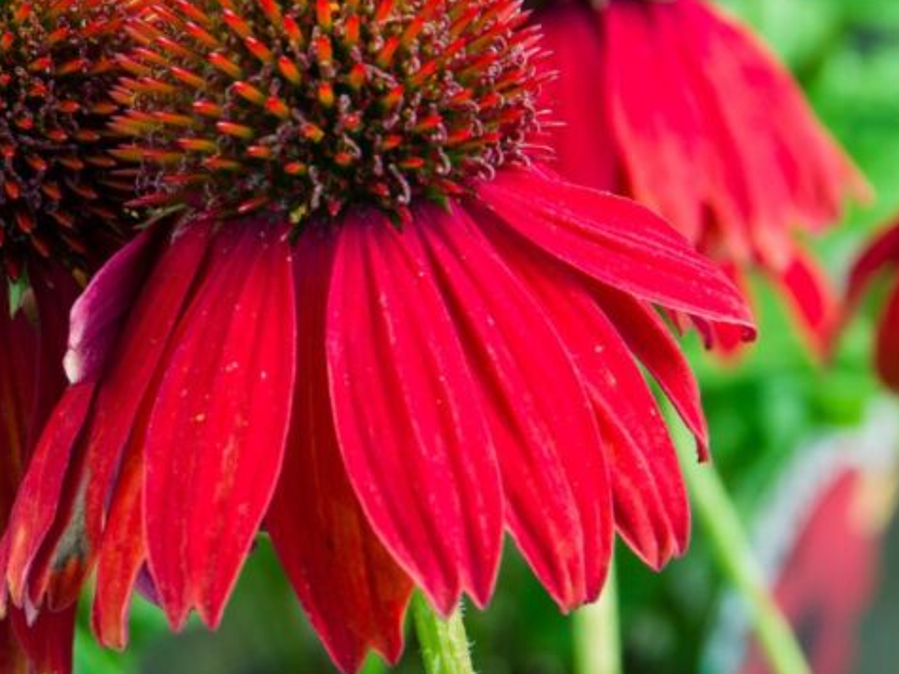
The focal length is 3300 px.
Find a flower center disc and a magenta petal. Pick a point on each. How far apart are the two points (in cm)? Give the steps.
Flower center disc: pixel (330, 53), depth ≈ 28.7 cm
Magenta petal: pixel (224, 421), depth ≈ 26.8 cm
Offset across the image ≈ 3.2 cm
Depth offset = 28.7 - 26.8 = 1.9 cm
Total distance = sqrt(offset across the image^2 + depth offset^2) = sqrt(3.2^2 + 1.9^2) = 3.7 cm
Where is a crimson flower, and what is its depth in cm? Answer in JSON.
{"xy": [352, 298], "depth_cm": 27.7}
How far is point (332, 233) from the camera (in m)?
0.28
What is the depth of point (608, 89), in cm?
35.3
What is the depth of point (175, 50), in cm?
28.3
